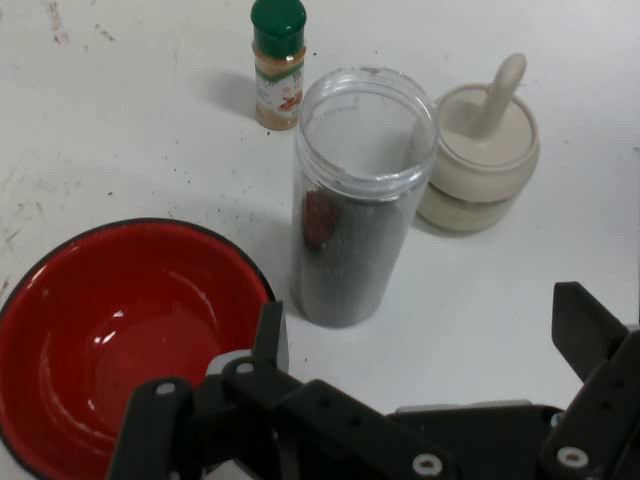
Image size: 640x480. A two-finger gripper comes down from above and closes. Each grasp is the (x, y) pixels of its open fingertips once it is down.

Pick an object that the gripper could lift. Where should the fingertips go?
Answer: [[274, 147], [448, 181]]

